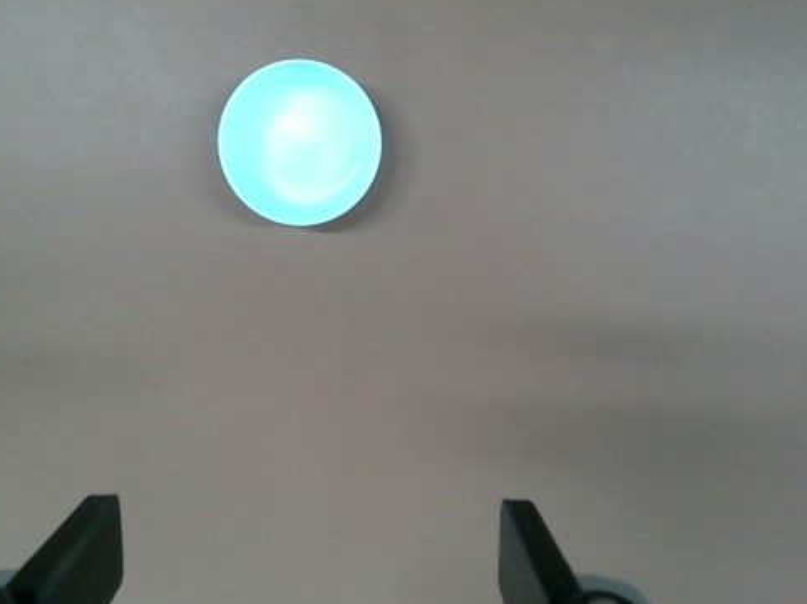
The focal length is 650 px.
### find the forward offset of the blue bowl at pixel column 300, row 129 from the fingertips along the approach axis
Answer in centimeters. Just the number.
36.4

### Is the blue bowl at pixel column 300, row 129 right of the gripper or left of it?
left

